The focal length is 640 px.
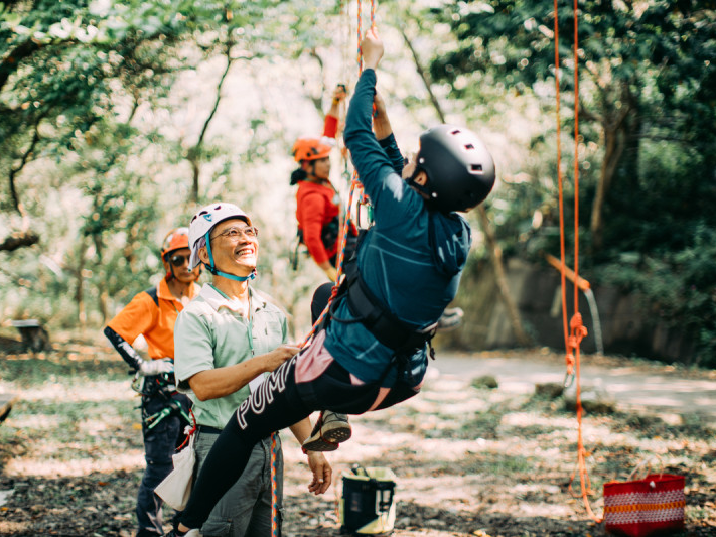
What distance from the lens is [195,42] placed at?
33.0 feet

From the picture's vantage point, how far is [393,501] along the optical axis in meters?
4.55

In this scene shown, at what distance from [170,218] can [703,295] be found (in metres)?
11.0

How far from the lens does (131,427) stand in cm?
767

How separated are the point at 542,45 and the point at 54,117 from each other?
7.77 m

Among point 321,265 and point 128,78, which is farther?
point 128,78

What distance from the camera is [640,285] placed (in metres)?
13.7

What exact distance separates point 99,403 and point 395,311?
25.3 ft

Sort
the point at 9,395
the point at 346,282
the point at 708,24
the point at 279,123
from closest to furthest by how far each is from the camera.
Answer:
the point at 346,282 → the point at 9,395 → the point at 708,24 → the point at 279,123

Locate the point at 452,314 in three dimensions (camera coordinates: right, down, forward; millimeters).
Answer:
(1054, 517, 7190)

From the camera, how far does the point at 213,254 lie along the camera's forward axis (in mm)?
2888

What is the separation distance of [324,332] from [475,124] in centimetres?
1512

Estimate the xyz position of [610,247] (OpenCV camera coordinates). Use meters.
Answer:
(5.85, -0.49, 15.02)

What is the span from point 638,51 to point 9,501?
8859mm

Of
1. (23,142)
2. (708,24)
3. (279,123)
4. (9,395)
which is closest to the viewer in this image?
(9,395)

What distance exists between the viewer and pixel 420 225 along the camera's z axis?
7.98 ft

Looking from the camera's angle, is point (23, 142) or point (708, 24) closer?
point (708, 24)

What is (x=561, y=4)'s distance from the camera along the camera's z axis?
8.42 m

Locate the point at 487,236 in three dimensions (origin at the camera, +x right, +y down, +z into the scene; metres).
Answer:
(3.13, -0.78, 15.58)

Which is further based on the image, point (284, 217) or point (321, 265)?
point (284, 217)

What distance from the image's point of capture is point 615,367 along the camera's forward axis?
1241cm

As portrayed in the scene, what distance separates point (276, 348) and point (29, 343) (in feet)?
40.9

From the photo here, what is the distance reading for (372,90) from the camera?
106 inches
